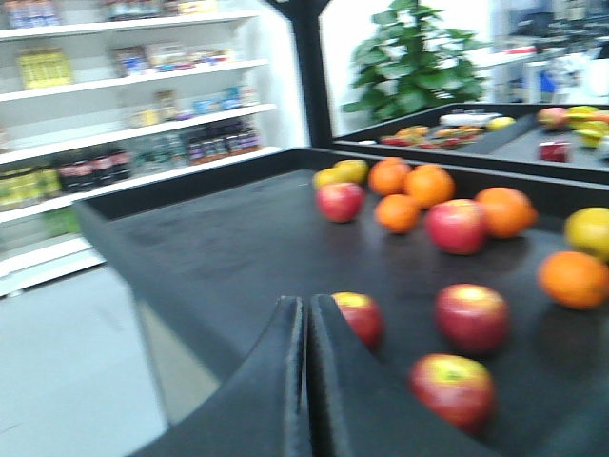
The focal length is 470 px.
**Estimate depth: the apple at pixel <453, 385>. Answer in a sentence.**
Its depth is about 407 mm.

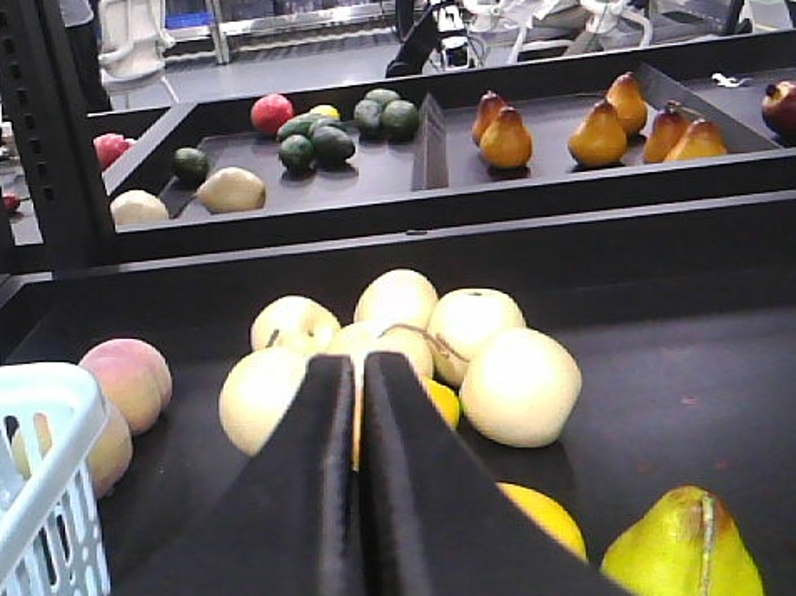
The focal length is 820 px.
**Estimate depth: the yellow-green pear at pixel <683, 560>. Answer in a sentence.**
Its depth is about 383 mm.

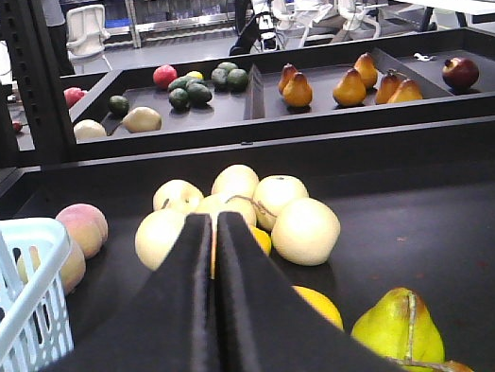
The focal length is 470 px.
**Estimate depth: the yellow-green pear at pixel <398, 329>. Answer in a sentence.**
Its depth is about 383 mm.

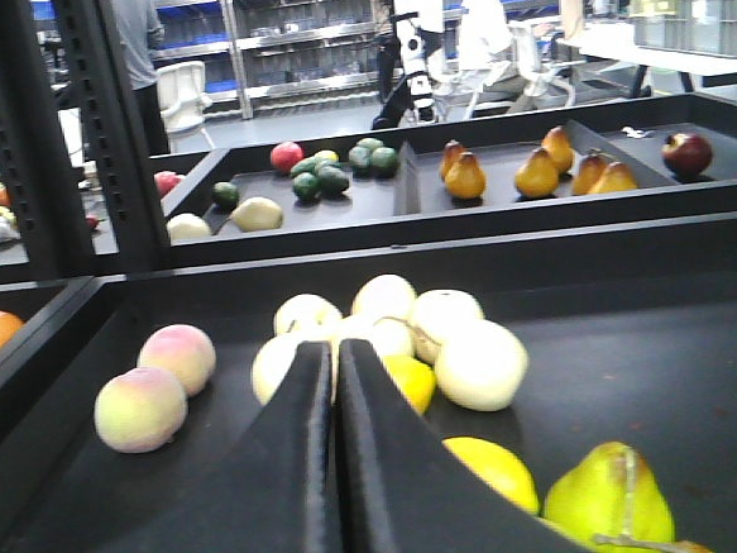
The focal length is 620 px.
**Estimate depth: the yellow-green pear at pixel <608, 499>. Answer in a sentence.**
Its depth is about 381 mm.

